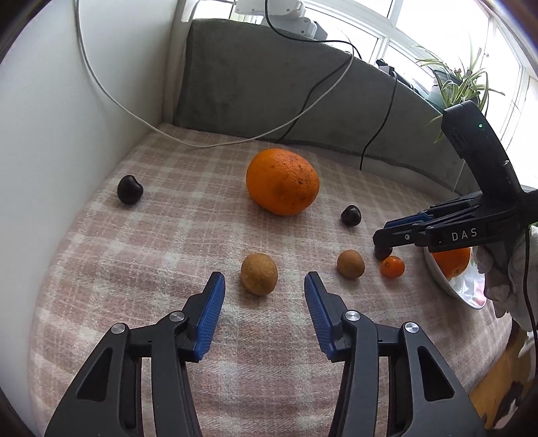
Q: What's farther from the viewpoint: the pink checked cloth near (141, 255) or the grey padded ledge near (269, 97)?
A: The grey padded ledge, I'd say.
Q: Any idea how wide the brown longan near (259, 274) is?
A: 2.6 centimeters wide.
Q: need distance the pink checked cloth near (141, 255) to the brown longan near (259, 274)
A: Just about 9.2 centimeters.
